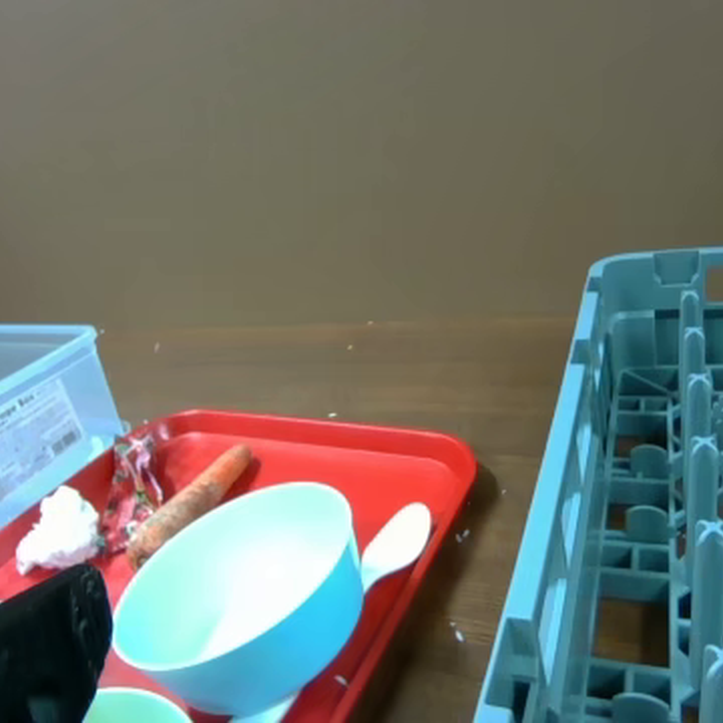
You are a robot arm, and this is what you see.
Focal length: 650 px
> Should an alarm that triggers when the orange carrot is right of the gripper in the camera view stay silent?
yes
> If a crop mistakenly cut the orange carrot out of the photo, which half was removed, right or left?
left
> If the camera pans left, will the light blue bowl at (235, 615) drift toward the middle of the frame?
yes
